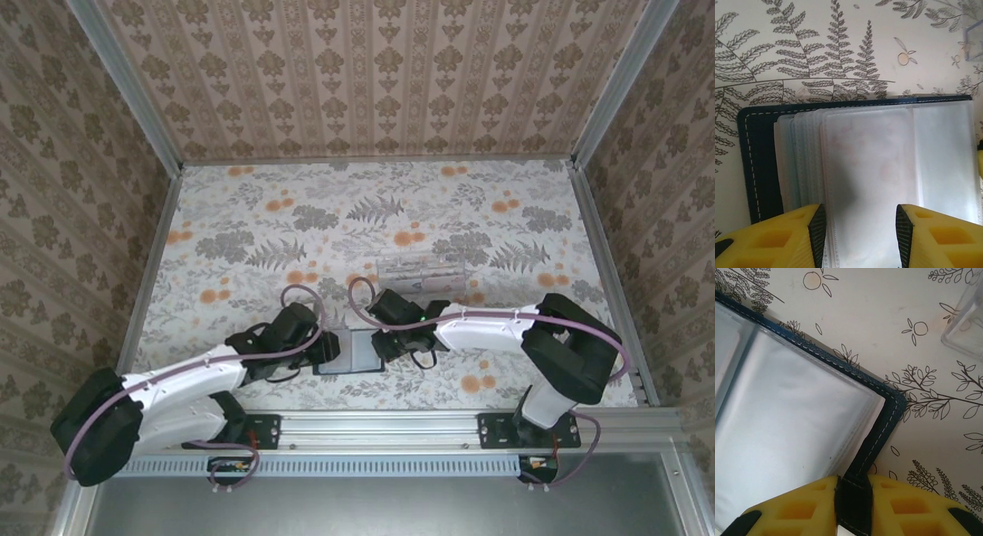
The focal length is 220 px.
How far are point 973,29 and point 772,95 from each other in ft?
0.52

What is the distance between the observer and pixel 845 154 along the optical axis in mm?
103

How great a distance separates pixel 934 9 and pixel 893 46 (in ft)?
0.15

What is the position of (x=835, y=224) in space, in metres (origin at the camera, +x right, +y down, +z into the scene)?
(-0.006, 0.043, 0.104)

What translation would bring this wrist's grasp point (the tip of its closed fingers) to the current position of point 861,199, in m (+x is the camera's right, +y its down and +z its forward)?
(0.001, -0.002, 0.015)

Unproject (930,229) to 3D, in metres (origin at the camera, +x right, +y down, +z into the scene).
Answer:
(0.025, 0.030, 0.067)

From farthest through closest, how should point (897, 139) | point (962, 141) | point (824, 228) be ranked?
point (962, 141), point (897, 139), point (824, 228)

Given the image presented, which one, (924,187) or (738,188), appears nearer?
(738,188)

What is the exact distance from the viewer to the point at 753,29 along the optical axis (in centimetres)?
9.6

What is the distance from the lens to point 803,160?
98mm

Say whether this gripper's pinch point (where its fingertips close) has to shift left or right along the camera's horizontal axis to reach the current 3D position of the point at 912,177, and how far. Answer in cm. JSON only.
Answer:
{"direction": "right", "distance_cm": 3.1}

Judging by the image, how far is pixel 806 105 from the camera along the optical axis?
0.11 m

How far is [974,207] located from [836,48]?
0.472ft

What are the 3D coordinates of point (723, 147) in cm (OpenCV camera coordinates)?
(-5.3, 0.6, 9.3)

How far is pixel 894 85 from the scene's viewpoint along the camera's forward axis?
13.2 cm

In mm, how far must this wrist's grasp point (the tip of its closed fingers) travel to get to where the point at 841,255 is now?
29

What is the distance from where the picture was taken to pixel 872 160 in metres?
0.11

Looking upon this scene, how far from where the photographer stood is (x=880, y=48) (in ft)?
0.41

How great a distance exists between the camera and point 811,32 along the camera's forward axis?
0.11 m

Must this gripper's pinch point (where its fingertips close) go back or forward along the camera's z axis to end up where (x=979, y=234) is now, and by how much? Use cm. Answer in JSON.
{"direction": "back", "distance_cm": 3.2}

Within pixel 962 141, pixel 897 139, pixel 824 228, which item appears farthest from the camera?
pixel 962 141

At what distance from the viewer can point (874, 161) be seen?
0.11m

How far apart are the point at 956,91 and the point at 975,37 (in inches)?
1.90

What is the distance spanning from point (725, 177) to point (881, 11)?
0.392 ft

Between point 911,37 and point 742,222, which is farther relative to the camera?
point 911,37

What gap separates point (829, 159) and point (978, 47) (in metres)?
0.15

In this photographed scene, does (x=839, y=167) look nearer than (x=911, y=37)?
Yes
